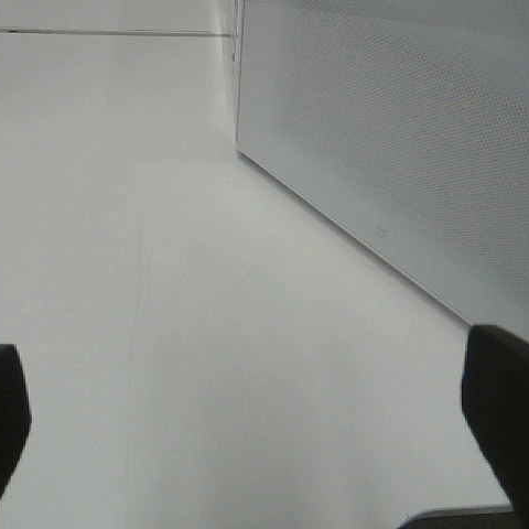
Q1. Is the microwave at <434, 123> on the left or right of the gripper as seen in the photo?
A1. right

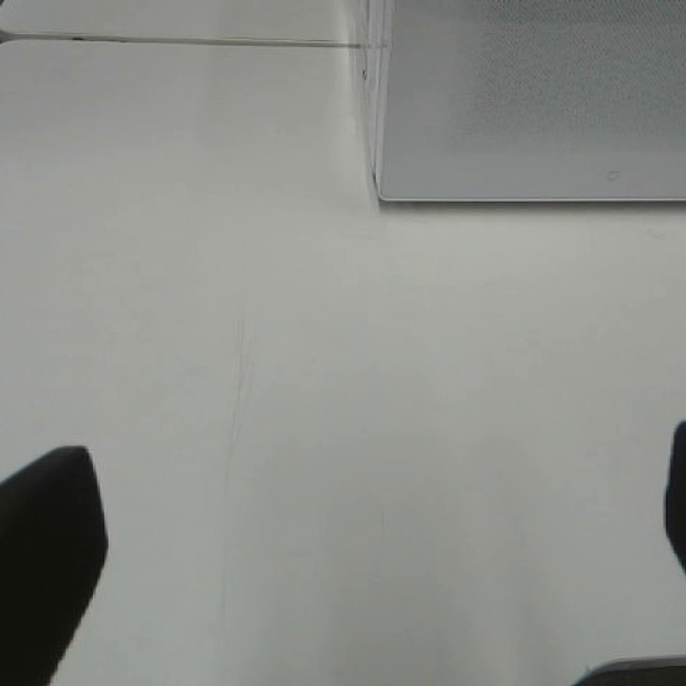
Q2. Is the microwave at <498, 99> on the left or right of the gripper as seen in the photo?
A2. right

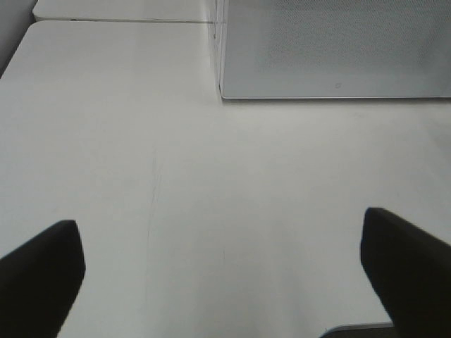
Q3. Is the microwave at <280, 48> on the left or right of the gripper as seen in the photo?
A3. right

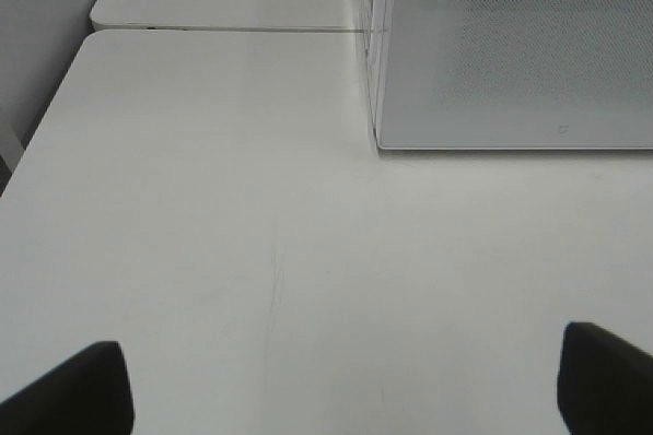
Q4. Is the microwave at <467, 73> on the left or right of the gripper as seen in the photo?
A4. right

